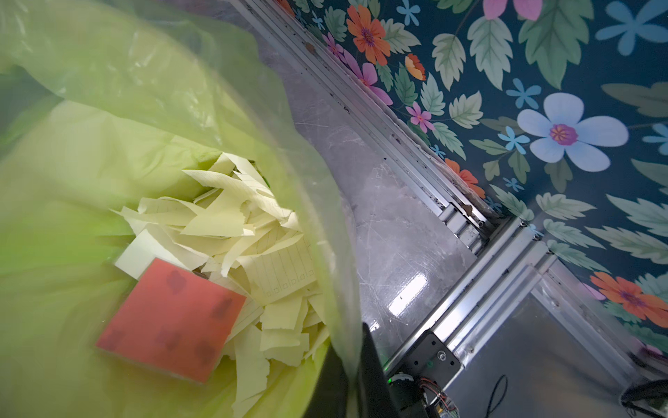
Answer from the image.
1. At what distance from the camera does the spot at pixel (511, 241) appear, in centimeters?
around 39.1 centimeters
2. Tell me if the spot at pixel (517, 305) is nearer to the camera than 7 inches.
no
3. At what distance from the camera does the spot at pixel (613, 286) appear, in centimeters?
around 32.5 centimeters
